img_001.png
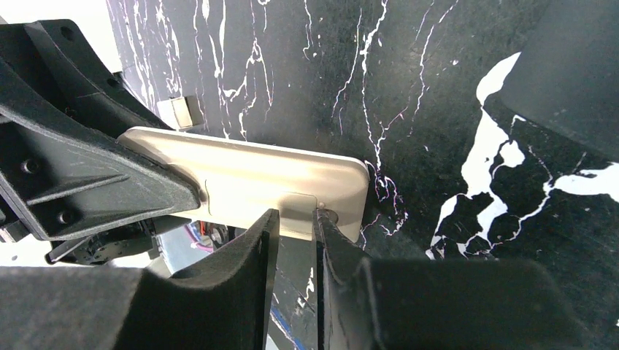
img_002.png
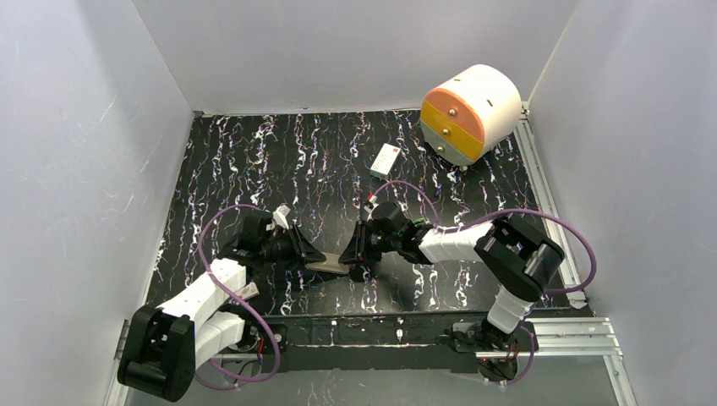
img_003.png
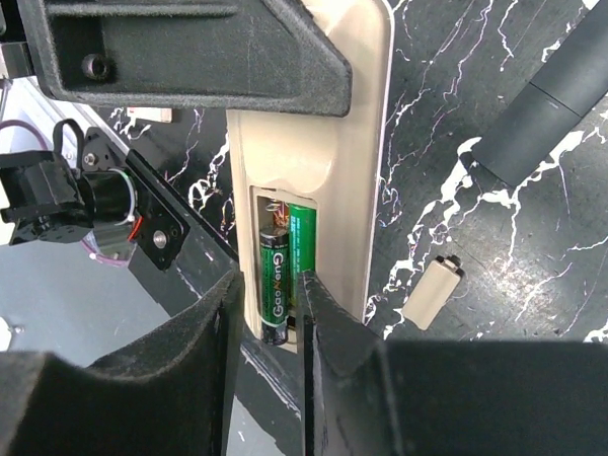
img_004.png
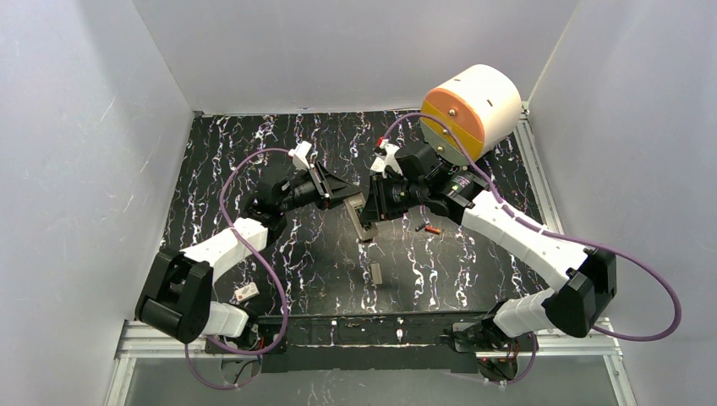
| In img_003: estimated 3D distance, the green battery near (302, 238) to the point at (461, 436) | 11 cm. |
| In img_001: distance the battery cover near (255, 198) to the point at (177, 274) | 8 cm. |
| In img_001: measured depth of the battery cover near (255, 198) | 15 cm. |
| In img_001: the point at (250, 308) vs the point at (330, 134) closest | The point at (250, 308). |
